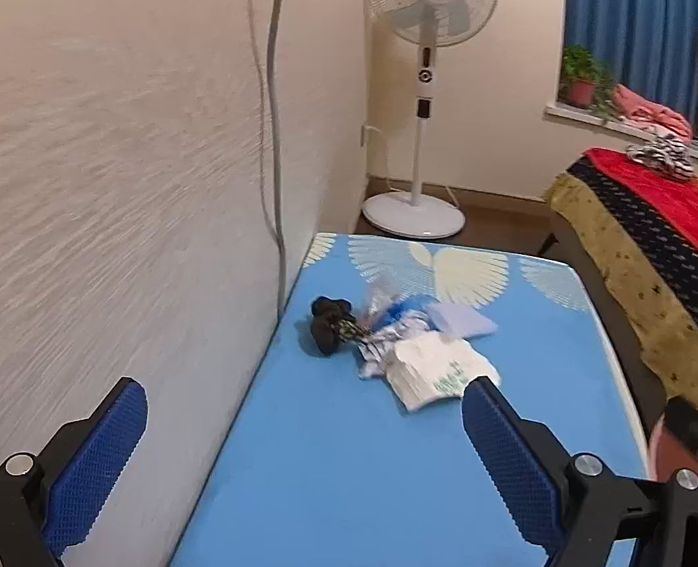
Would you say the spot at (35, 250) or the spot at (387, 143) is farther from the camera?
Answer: spot at (387, 143)
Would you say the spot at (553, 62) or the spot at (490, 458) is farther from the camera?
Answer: spot at (553, 62)
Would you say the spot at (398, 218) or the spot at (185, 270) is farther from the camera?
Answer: spot at (398, 218)
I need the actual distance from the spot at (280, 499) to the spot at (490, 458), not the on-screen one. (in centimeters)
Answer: 28
